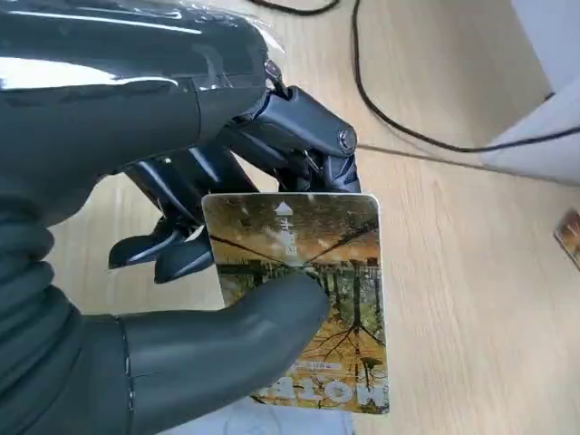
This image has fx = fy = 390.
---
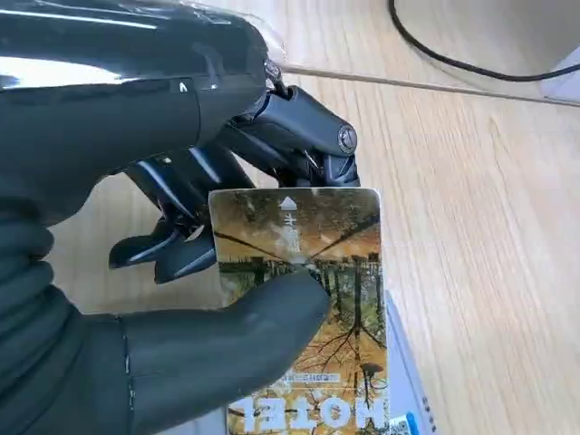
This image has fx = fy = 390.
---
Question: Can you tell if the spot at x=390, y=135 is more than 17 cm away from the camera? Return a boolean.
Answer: true

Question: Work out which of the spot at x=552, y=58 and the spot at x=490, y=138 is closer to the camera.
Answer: the spot at x=490, y=138

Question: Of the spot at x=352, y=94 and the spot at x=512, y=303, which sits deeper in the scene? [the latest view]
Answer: the spot at x=352, y=94

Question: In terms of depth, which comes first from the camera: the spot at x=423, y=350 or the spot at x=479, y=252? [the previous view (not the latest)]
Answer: the spot at x=423, y=350

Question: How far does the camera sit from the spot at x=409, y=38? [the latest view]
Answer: 27.6 cm

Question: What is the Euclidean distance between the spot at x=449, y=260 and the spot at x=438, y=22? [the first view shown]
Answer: 31.3 cm

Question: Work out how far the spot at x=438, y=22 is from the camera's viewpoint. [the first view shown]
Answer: 44.7 cm

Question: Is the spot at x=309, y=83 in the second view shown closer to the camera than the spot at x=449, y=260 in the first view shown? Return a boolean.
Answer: true

